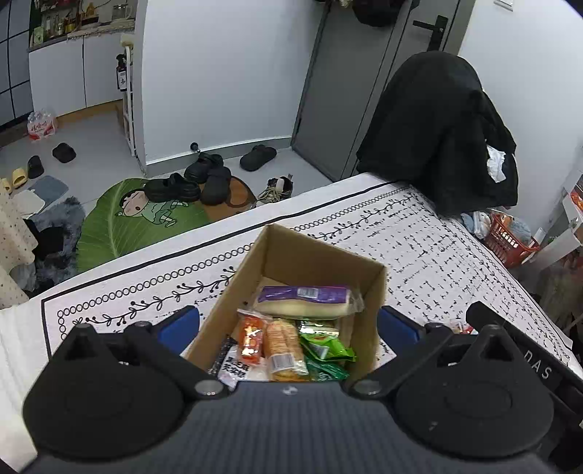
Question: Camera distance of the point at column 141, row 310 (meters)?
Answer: about 0.301 meters

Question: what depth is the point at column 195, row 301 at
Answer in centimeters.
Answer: about 33.2 centimeters

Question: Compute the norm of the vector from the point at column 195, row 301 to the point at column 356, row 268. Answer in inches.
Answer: about 8.2 inches

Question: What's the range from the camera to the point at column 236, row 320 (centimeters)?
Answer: about 29.8 centimeters

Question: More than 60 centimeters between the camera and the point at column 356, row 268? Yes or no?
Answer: no

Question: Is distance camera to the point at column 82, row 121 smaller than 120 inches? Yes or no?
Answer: yes

